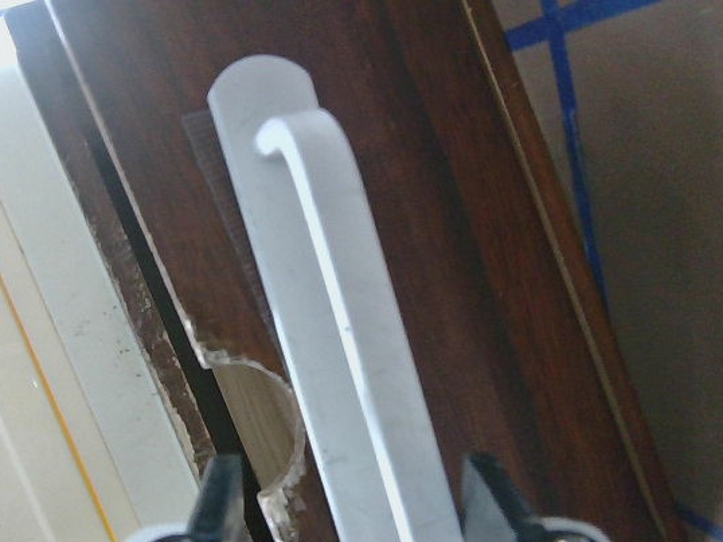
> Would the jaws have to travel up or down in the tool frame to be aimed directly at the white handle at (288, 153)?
up
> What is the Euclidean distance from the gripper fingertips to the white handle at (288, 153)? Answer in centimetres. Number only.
8.0
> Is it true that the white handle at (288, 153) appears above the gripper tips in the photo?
yes
